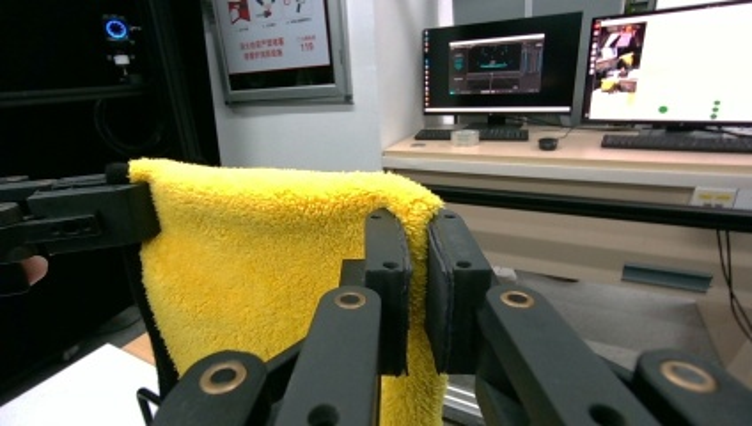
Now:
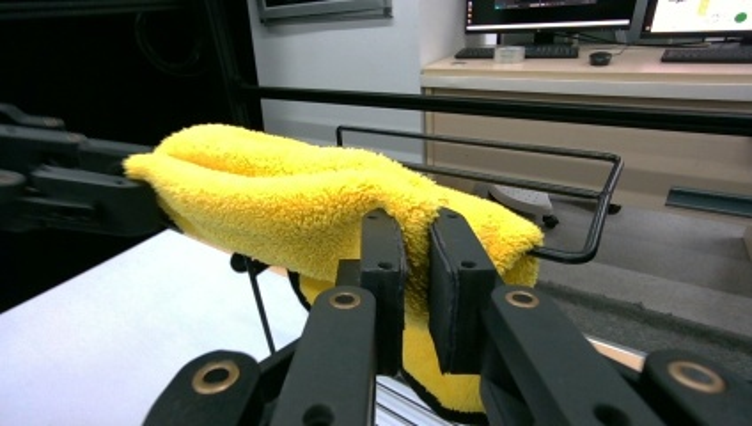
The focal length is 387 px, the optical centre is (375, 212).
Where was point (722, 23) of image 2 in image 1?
[649, 113]
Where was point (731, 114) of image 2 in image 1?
[668, 206]
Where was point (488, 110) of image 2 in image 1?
[447, 197]
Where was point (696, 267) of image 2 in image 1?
[658, 336]
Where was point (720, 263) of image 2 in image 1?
[679, 331]
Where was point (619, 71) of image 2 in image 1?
[566, 157]
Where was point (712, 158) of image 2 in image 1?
[657, 236]
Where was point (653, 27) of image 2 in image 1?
[591, 114]
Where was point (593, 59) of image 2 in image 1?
[541, 144]
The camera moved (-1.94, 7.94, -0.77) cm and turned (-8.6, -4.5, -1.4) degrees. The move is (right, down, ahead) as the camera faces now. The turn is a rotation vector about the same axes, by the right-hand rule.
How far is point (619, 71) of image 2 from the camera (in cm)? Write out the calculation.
In image 1: (566, 157)
Lens distortion: small
With the camera's turn undone = (566, 157) rotated by (8.6, 4.5, 1.4) degrees = (615, 98)
Shift in y = 98 - 71 = 27 px
Pixels from centre = 98 - 212 = -114 px
Depth = (focal length × move down - pixels from centre × move ahead) / shift = (387 × 7.94 - (-114) × (-0.77)) / 27 = (3072.78 - 87.78) / 27 = 2985 / 27 = 110.6 cm
